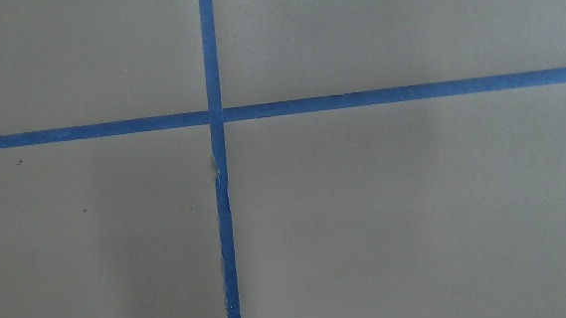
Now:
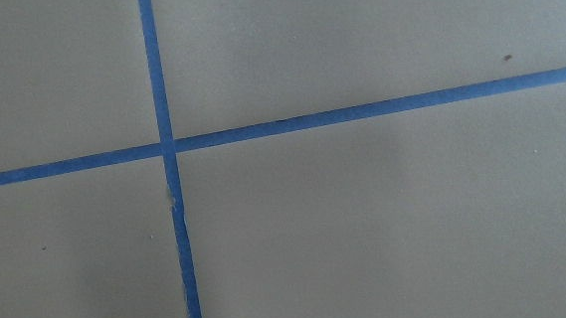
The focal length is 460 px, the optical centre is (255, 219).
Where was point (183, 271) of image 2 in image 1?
[222, 244]
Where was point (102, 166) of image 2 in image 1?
[148, 131]
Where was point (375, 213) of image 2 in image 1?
[426, 199]
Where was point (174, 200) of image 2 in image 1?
[218, 170]
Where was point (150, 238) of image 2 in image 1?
[191, 207]
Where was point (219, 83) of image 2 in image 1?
[273, 52]
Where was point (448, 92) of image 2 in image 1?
[517, 77]
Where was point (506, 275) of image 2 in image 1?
[559, 275]
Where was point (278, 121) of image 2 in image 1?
[332, 96]
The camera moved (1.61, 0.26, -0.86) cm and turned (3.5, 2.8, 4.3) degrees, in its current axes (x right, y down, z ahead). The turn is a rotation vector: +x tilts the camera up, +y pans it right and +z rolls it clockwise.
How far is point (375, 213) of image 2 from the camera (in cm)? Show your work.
Same point in image 1: (426, 199)
Lens distortion: small
Without the rotation = (426, 199) rotated by (-3.5, -2.8, -4.3) degrees = (400, 215)
Shift in x = 400 - 375 = 25 px
Pixels from centre = 400 - 255 = 145 px
Depth = (focal length · move right - pixels from centre · move ahead) / shift = (460 · 1.61 - 145 · (-0.86)) / 25 = (740.6 - (-124.7)) / 25 = 865.3 / 25 = 34.6 cm
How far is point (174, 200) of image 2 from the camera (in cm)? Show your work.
Same point in image 1: (218, 170)
Lens distortion: small
Without the rotation = (218, 170) rotated by (-3.5, -2.8, -4.3) degrees = (193, 202)
Shift in x = 193 - 174 = 19 px
Pixels from centre = 193 - 255 = -62 px
Depth = (focal length · move right - pixels from centre · move ahead) / shift = (460 · 1.61 - (-62) · (-0.86)) / 19 = (740.6 - 53.32) / 19 = 687.28 / 19 = 36.2 cm
